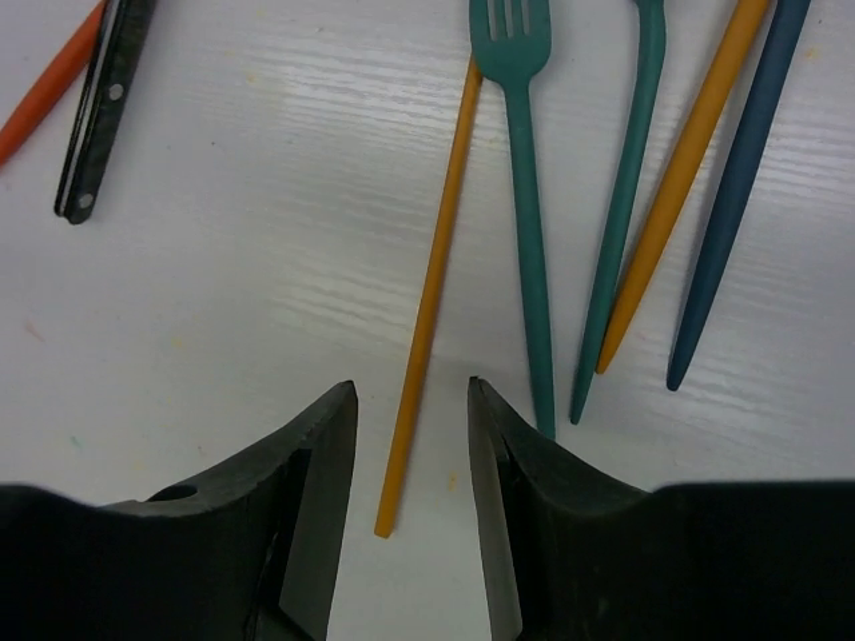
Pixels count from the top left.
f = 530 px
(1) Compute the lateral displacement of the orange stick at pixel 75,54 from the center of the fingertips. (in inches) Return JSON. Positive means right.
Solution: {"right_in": -5.0}
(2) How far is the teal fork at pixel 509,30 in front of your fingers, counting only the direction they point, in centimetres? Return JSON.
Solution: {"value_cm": 8.0}
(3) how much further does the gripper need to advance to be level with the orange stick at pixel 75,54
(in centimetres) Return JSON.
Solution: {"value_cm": 12.2}
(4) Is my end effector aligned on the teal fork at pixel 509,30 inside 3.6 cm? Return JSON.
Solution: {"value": false}
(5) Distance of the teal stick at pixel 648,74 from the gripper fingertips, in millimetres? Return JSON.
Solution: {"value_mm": 113}
